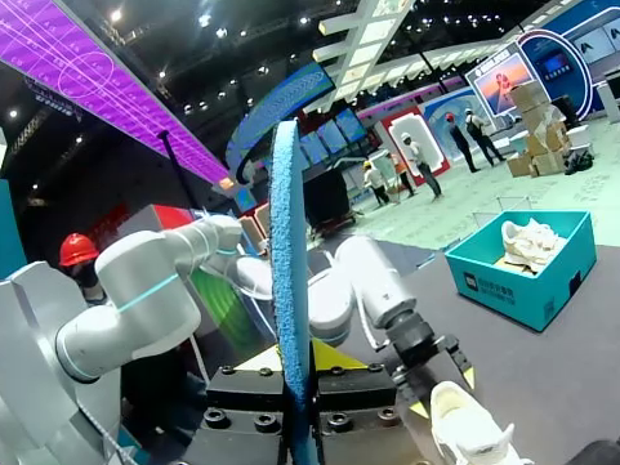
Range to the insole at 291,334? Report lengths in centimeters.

8.0 centimeters

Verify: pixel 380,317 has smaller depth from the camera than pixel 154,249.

No

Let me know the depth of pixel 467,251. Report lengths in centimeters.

75.0 centimeters

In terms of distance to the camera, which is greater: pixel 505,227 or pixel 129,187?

Pixel 129,187

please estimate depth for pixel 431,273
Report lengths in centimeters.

100.7 centimeters

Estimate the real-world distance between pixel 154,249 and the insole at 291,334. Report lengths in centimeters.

38.3 centimeters

